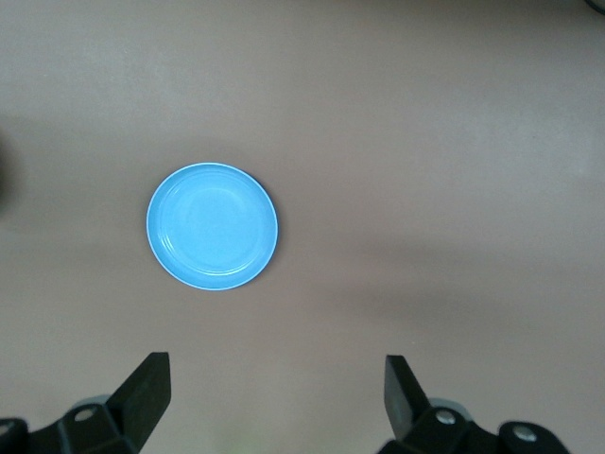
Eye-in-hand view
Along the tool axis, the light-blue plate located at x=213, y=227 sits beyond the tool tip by 0.406 meters.
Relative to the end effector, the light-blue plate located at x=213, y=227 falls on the left.
